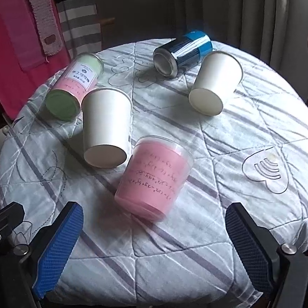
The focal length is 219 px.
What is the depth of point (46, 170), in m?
0.280
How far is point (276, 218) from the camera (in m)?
0.198
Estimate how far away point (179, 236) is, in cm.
20.2
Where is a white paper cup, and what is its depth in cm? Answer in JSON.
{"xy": [105, 127], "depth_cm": 24.7}
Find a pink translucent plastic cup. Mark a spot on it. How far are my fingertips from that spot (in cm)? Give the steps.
Where the fingertips would meet: at (155, 208), depth ≈ 12.9 cm
Pink translucent plastic cup: at (154, 180), depth ≈ 19.1 cm
Forward = object depth - fingertip depth = 19.1 - 12.9 = 6.2 cm
Right of the fingertips ≈ 0.0 cm
Down from the fingertips ≈ -0.8 cm
Total distance = √(forward² + right² + down²) = √(6.2² + 0.0² + (-0.8)²) = 6.3 cm
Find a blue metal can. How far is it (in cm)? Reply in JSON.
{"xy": [181, 50], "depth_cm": 35.6}
